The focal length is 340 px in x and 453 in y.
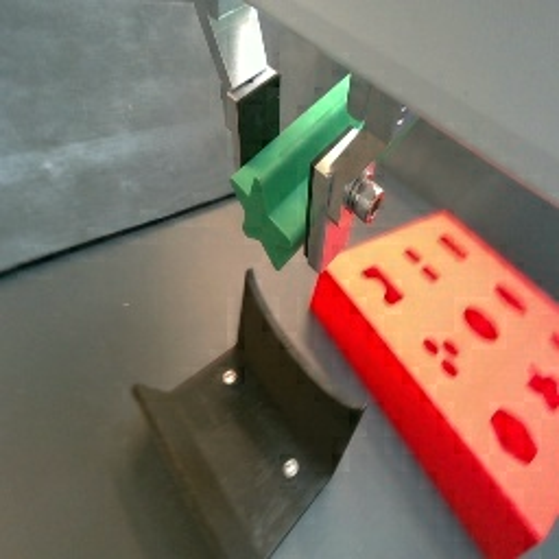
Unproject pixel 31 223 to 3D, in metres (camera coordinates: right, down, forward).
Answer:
(-0.236, -0.041, 0.330)

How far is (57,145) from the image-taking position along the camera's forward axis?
1.146ft

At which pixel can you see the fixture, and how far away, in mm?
[245,433], 269 mm

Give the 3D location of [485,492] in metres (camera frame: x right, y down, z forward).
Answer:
(0.154, 0.116, 0.245)

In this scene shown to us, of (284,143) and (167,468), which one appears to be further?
(167,468)

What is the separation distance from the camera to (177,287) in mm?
356

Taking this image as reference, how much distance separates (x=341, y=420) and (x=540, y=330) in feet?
0.851

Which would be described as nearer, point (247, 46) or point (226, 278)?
point (247, 46)

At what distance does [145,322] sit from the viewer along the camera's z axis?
321mm

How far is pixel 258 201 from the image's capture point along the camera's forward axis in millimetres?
134

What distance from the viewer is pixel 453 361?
0.299m

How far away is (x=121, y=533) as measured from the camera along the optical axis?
0.716 ft

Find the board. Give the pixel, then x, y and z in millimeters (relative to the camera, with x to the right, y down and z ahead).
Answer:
(455, 363), at (160, 56, 297)

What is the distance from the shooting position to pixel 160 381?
0.946 feet

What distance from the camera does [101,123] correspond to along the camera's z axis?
377 mm

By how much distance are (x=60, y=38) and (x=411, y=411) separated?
44.9 cm

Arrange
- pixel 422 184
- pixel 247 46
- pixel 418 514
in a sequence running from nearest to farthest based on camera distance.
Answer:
pixel 247 46 → pixel 418 514 → pixel 422 184

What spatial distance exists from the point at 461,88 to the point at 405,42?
13 mm

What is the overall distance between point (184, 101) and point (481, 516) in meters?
0.450
